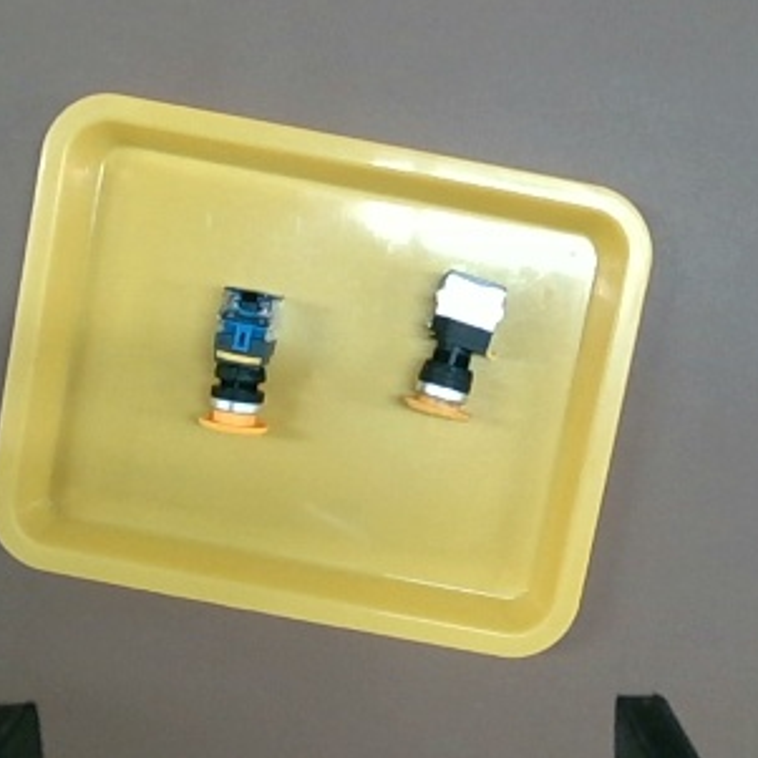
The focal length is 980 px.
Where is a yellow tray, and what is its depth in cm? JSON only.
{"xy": [373, 514], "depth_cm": 56.2}
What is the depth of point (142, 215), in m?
0.550
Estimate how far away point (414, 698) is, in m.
0.569
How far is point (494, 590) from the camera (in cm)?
56.4
